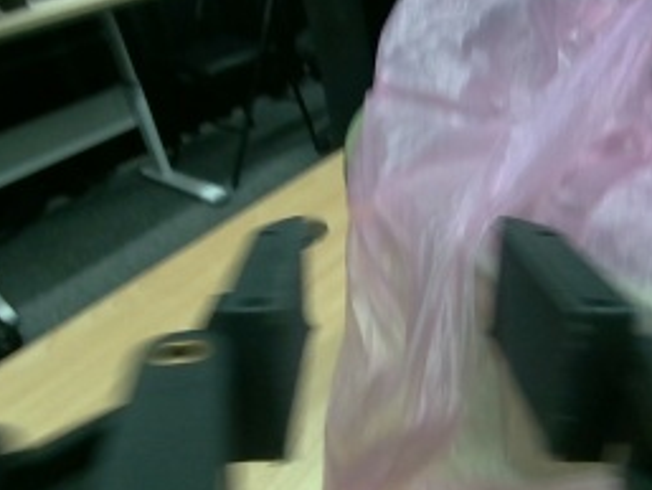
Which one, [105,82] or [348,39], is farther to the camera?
[105,82]

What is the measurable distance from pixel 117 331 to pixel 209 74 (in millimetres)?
1570

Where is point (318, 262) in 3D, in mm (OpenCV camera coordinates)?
(-6, 16, 490)

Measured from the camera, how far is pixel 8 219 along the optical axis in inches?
79.63

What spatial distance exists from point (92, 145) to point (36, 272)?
2.040 feet

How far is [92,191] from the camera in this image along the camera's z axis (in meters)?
2.23

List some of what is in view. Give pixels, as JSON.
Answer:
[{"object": "bag", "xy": [632, 181]}]

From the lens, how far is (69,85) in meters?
1.95

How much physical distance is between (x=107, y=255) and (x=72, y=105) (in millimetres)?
553

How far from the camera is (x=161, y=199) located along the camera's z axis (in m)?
2.09

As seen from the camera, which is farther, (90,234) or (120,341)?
(90,234)

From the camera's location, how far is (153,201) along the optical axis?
2082mm

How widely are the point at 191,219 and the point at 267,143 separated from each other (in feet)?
1.99

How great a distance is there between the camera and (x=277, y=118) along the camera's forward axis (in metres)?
2.60

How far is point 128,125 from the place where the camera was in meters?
2.06

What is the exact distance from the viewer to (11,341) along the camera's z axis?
4.799 ft

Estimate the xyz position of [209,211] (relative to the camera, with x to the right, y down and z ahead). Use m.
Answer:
(-0.407, -0.115, 1.959)

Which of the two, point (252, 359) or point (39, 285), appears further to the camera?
point (39, 285)
